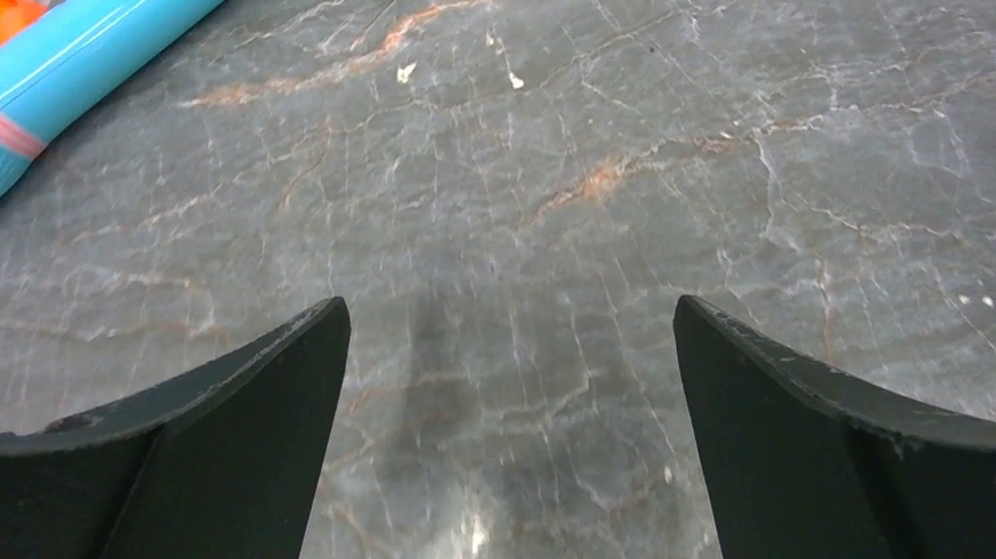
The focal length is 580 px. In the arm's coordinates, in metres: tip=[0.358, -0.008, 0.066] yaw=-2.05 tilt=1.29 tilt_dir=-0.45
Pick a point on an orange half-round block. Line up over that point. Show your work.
Orange half-round block: pixel (3, 12)
Where the gripper would land: (531, 356)
Error right in the image: about -0.245 m
Error up in the image: about 0.167 m
Image right, in the arm's axes = (cos(yaw), sin(yaw)) = (cos(-2.05), sin(-2.05)) = (-0.461, -0.887)
Image up, in the arm's axes = (-sin(yaw), cos(yaw)) = (0.887, -0.461)
Move = error right * image right + error up * image up = -0.245 * (-0.461, -0.887) + 0.167 * (0.887, -0.461) = (0.261, 0.140) m
Target = tip + move = (0.358, -0.008) + (0.261, 0.140) = (0.619, 0.132) m
Distance to move = sqrt(0.261^2 + 0.140^2) = 0.296 m
Lined up already (within 0.02 m)? 0.296 >= 0.02, so no
